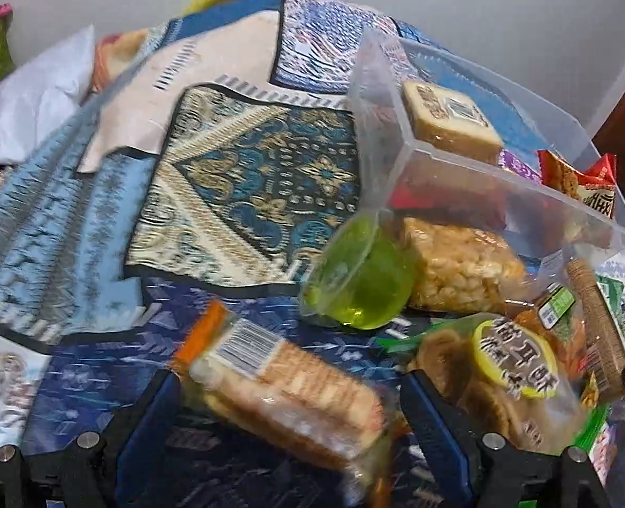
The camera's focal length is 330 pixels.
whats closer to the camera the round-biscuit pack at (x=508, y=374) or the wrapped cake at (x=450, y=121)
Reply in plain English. When the round-biscuit pack at (x=508, y=374) and the wrapped cake at (x=450, y=121) are compared by distance to the camera, the closer is the round-biscuit pack.
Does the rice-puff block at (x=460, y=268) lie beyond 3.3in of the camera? yes
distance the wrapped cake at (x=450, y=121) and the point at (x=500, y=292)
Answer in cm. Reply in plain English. The direct distance between the wrapped cake at (x=450, y=121) and the point at (x=500, y=292) works out to 10cm.
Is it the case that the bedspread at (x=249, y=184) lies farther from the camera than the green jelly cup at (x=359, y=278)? yes
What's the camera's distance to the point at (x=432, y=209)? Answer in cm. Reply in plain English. The estimated depth of the point at (x=432, y=209) from the camera is 17cm.
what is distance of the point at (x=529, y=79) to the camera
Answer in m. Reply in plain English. The z-distance from the camera to the point at (x=529, y=79) is 1.21m.
